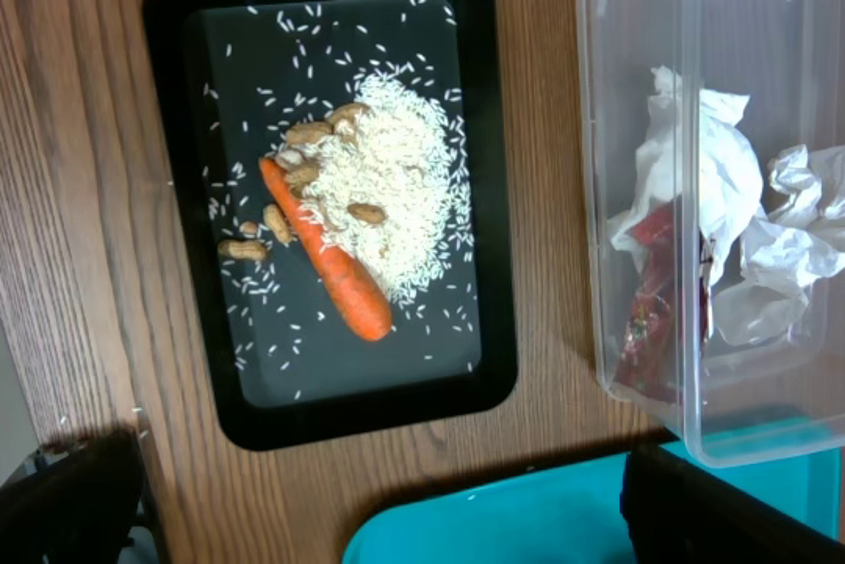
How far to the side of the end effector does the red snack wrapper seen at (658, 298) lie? right by 167 mm
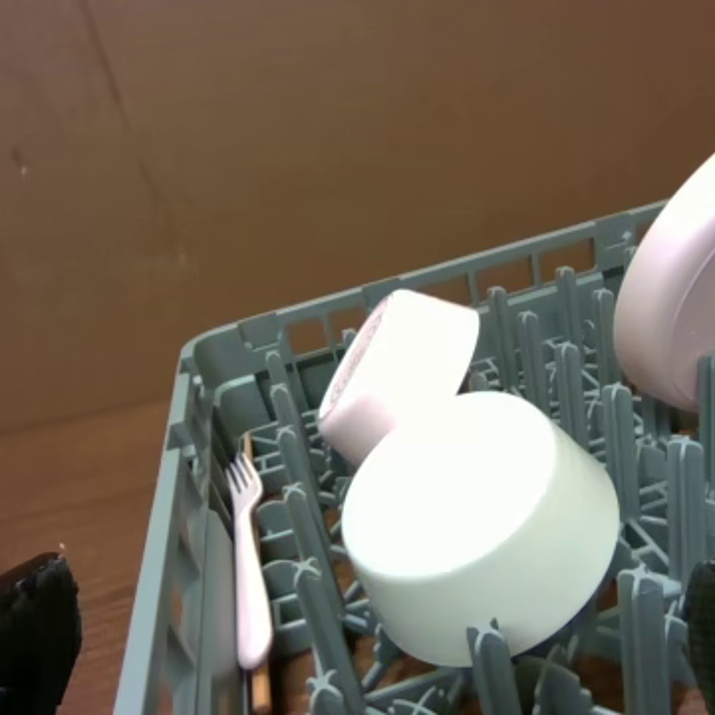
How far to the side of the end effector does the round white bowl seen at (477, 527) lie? right by 34 mm
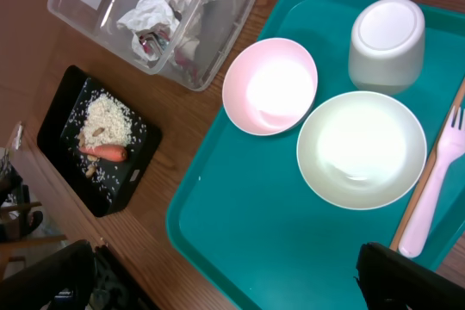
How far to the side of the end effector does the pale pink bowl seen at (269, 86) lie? right by 55 mm
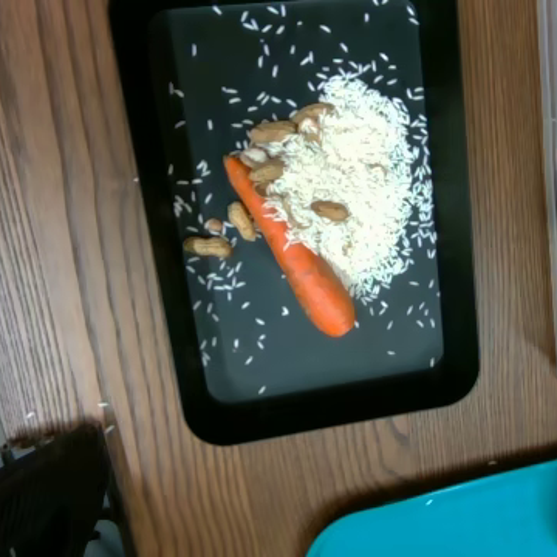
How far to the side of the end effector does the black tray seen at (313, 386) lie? left by 23 mm
